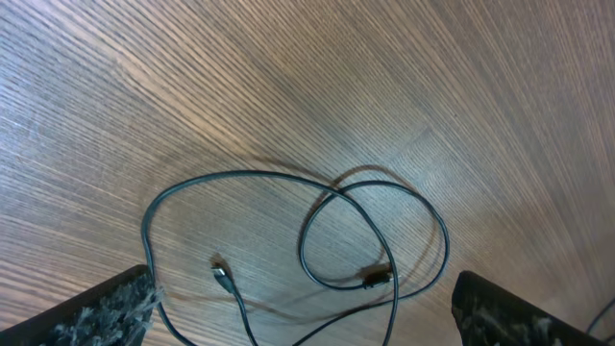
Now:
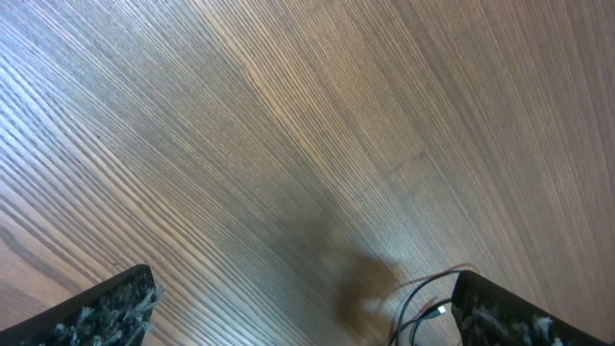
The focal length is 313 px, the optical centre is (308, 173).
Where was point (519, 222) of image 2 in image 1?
[553, 184]
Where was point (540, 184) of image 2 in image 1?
[582, 133]
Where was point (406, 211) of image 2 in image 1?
[412, 207]
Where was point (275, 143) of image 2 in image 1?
[207, 168]
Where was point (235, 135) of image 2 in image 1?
[142, 172]
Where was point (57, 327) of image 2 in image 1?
on the gripper
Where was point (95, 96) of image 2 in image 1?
out of view
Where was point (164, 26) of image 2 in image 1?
out of view
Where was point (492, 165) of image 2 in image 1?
[521, 125]
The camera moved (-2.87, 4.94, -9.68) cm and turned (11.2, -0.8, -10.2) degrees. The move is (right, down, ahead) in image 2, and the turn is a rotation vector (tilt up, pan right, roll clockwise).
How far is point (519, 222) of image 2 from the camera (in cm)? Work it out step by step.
In image 1: (553, 184)
Lens distortion: small
Without the rotation = (553, 184) rotated by (-11.2, 0.8, 10.2) degrees = (559, 293)
Parallax in y = 293 - 222 = 71 px
Pixels from centre = 293 - 173 = 120 px
Depth = (focal length * move down - pixels from centre * move ahead) / parallax = (313 * 4.94 - 120 * (-9.68)) / 71 = (1546.22 - (-1161.6)) / 71 = 2707.82 / 71 = 38.1 cm
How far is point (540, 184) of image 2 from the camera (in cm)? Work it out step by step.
In image 1: (582, 133)
Lens distortion: small
Without the rotation = (582, 133) rotated by (-11.2, 0.8, 10.2) degrees = (590, 245)
Parallax in y = 245 - 184 = 61 px
Pixels from centre = 245 - 173 = 72 px
Depth = (focal length * move down - pixels from centre * move ahead) / parallax = (313 * 4.94 - 72 * (-9.68)) / 61 = (1546.22 - (-696.96)) / 61 = 2243.18 / 61 = 36.8 cm
